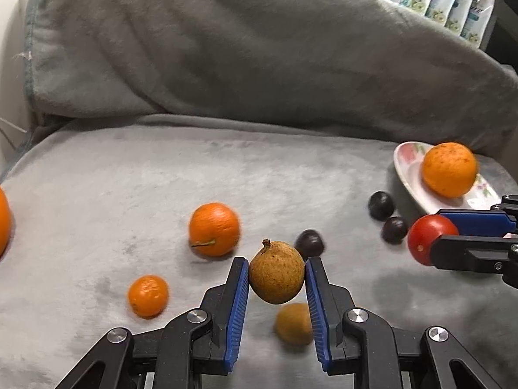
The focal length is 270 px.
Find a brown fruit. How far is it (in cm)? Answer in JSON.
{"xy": [276, 269], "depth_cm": 11.1}
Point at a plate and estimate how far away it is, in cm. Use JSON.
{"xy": [482, 196], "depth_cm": 28.4}
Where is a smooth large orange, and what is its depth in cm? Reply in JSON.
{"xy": [450, 167], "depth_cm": 25.5}
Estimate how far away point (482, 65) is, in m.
0.301
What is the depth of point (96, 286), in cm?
14.2
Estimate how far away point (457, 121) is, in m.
0.376
